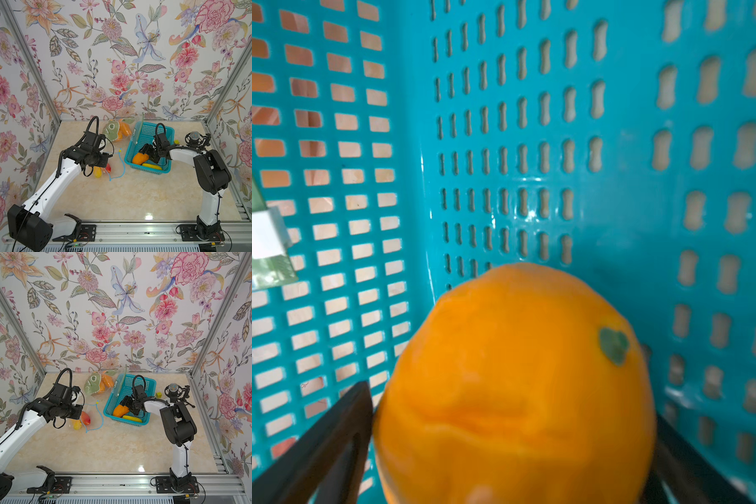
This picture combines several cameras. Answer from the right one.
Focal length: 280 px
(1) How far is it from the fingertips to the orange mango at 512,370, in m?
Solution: 0.041
